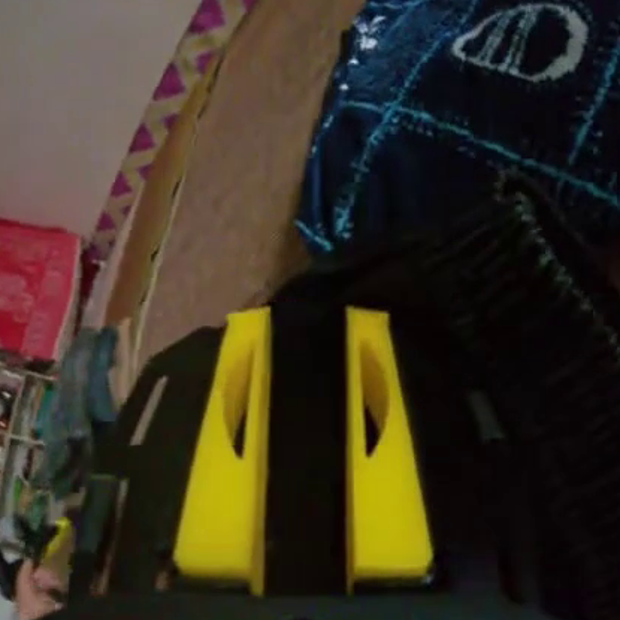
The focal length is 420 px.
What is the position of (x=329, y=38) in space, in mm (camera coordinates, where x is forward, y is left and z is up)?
(820, -47, 597)

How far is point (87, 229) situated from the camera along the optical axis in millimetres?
3746

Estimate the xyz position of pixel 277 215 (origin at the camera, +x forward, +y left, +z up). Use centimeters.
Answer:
(74.1, 5.8, 16.8)

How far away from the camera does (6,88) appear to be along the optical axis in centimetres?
228.8

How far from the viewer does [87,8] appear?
1931 mm

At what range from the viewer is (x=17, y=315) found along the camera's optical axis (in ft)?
11.06

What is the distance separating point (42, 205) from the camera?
337.8cm

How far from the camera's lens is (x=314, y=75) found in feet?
2.65

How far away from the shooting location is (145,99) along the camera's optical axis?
2.56 meters

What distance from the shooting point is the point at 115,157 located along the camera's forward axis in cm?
301.2

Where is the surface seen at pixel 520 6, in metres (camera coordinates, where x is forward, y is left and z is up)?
(0.275, -0.178, 0.252)

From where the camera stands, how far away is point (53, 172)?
120.33 inches
